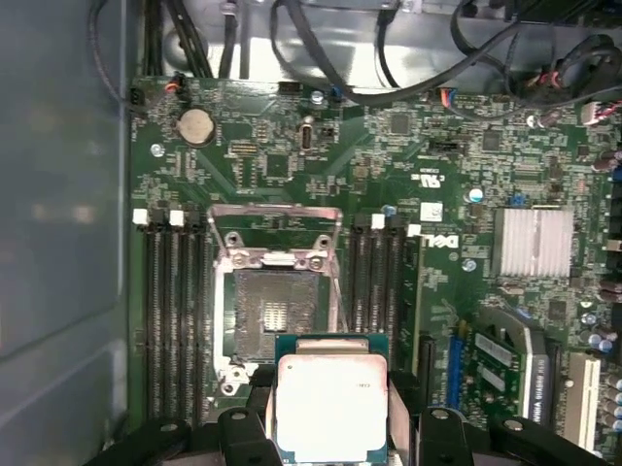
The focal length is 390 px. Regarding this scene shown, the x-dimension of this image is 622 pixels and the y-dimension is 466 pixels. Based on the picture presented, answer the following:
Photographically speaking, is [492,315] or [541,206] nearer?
[492,315]

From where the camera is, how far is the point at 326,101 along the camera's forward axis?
0.770 feet

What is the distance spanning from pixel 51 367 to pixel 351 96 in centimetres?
19.9

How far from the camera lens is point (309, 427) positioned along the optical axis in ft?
0.472

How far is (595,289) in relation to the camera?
24.9 cm

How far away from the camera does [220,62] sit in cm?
24.5

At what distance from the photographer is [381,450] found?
0.147m

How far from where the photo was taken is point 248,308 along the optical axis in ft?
0.779

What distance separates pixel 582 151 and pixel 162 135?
263 millimetres

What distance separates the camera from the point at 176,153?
0.763 feet

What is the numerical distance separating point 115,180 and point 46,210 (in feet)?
0.212

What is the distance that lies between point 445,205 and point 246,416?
18.4 cm

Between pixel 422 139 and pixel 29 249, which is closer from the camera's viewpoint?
pixel 29 249

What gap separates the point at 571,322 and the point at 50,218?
0.303 meters

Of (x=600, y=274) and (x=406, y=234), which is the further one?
(x=600, y=274)

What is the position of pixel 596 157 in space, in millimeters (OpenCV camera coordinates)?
(183, -52, 244)

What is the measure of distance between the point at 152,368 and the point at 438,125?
0.235m

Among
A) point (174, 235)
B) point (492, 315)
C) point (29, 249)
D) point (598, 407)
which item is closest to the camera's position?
point (29, 249)

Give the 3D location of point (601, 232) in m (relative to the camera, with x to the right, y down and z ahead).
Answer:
(0.189, -0.003, 0.247)

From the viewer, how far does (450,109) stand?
0.222m

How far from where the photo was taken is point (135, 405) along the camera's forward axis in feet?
0.790

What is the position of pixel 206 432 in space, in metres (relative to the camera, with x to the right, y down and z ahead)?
(-0.028, 0.053, 0.103)

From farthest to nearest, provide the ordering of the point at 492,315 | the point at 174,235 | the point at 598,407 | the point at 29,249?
the point at 598,407
the point at 174,235
the point at 492,315
the point at 29,249
